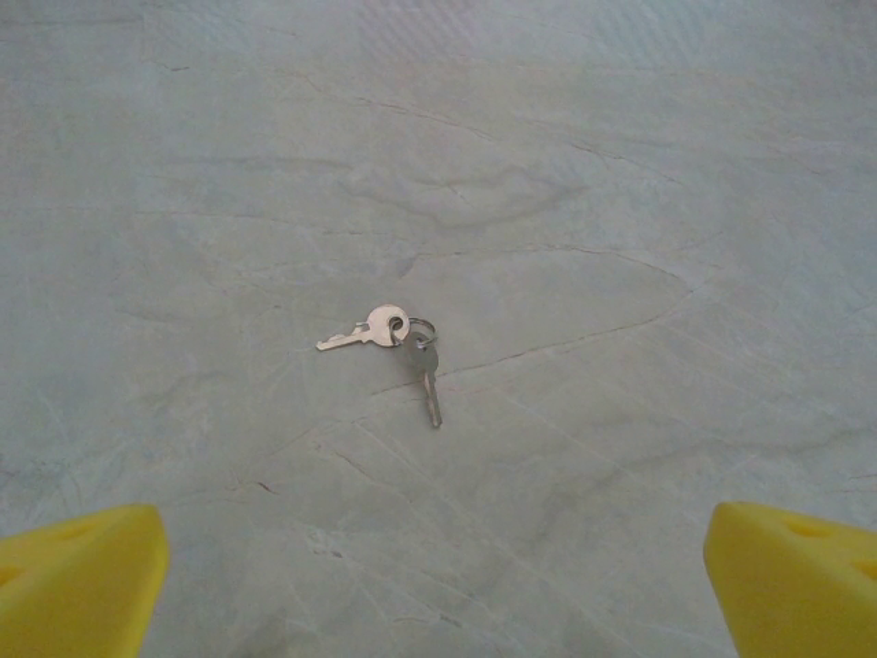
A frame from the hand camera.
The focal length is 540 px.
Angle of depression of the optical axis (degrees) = 54
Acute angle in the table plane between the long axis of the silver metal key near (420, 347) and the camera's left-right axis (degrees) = 72
